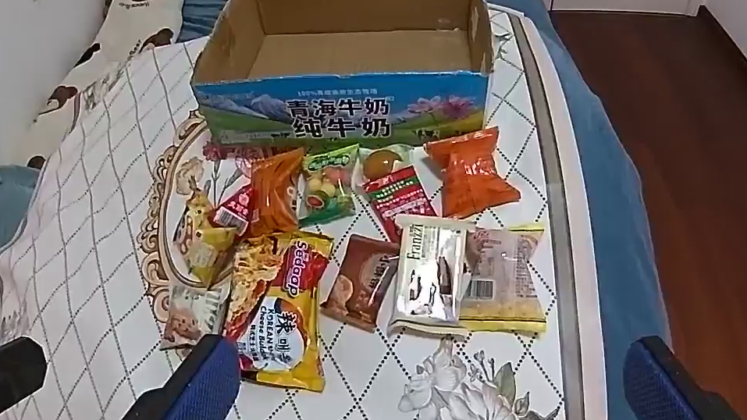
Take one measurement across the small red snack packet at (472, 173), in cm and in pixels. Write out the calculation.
Actual size ≈ 8.8 cm
Edges: (462, 135), (483, 210)
Size in the image = √((483 - 462)² + (210 - 135)²) = 78 px
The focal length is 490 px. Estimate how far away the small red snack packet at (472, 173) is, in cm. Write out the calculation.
Depth = focal length × actual size / size in the image = 490 × 8.8 / 78 = 55.3 cm
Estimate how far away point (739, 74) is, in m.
1.84
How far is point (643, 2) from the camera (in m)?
2.08
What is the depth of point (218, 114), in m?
0.51
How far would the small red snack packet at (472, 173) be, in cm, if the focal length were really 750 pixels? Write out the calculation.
Depth = focal length × actual size / size in the image = 750 × 8.8 / 78 = 84.6 cm
